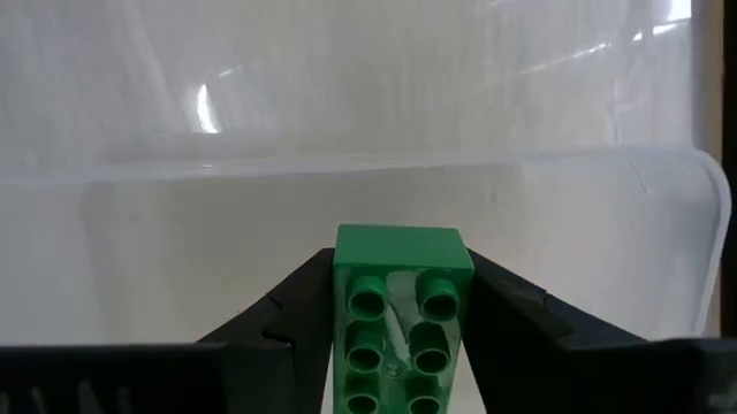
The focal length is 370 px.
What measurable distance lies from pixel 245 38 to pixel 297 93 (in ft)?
0.082

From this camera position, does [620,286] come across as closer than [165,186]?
No

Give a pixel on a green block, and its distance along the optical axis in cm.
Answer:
[400, 309], 9.0 cm

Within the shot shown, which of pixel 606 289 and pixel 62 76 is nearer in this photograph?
pixel 62 76

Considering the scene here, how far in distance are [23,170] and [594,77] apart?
0.215 m

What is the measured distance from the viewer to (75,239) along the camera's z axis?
133mm

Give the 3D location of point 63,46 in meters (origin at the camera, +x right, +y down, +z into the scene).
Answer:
(-0.099, -0.051, 0.121)

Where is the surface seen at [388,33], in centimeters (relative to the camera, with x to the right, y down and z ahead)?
(0.8, -6.1, 13.5)

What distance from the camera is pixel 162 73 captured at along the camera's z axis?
0.417 ft

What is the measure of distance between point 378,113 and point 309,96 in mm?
26

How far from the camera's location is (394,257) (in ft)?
0.294

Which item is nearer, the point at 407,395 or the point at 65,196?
the point at 407,395

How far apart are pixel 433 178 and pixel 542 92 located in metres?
0.056

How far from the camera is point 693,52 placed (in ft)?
0.498

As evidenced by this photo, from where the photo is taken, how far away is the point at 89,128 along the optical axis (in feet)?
0.417

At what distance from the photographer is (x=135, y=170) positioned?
13.2cm

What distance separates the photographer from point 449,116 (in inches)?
5.68

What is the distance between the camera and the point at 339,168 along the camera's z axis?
5.58 inches
